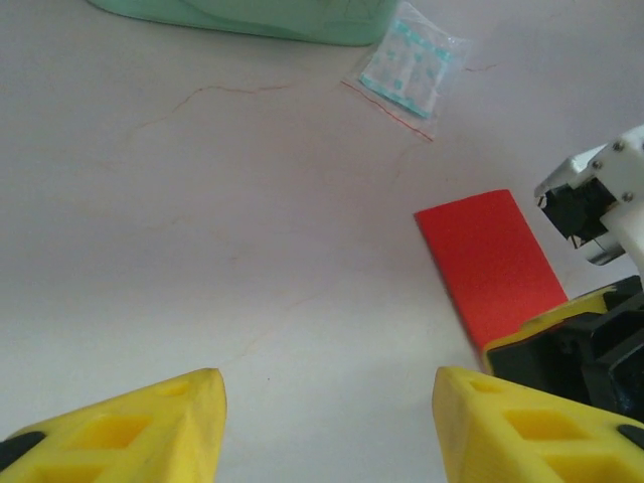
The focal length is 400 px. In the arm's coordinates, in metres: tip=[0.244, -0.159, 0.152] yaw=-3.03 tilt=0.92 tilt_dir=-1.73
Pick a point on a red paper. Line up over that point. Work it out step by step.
Red paper: at (501, 282)
Going straight down, the gripper lands at: (244, 407)
Error right in the image ≈ 0.186 m
Error up in the image ≈ 0.087 m
Image right, in the arm's axes = (cos(yaw), sin(yaw)) = (cos(-3.03), sin(-3.03)) = (-0.994, -0.111)
Image up, in the arm's axes = (-sin(yaw), cos(yaw)) = (0.111, -0.994)
Move = error right × image right + error up × image up = 0.186 × (-0.994, -0.111) + 0.087 × (0.111, -0.994) = (-0.175, -0.107) m
Goal = tip + move = (0.244, -0.159) + (-0.175, -0.107) = (0.069, -0.266) m
Length of the move = √((-0.175)² + (-0.107)²) = 0.205 m
Lined up already (within 0.02 m)? 0.205 ≥ 0.02, so no
